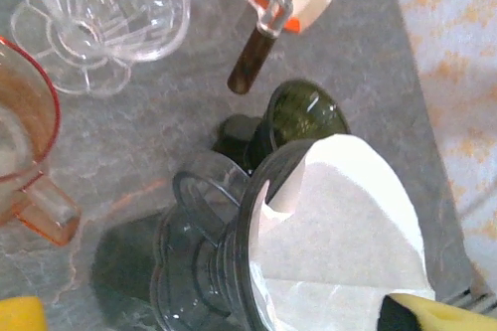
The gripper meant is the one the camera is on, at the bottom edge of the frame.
To get my fingers lined up with the white paper filter at pixel (335, 244), which way and how far do I move sideways, in mm?
Answer: 59 mm to the right
Question for the scene: gripper goes 40 mm ahead in its facing direction — is the white paper filter at pixel (335, 244) still beyond it?
Answer: yes
I need the approach-axis distance from the fingertips to the handle at pixel (50, 214). Answer in mm.
Answer: 98 mm
Does the handle at pixel (50, 214) sit on the left-hand side of the gripper in this picture?
Answer: yes
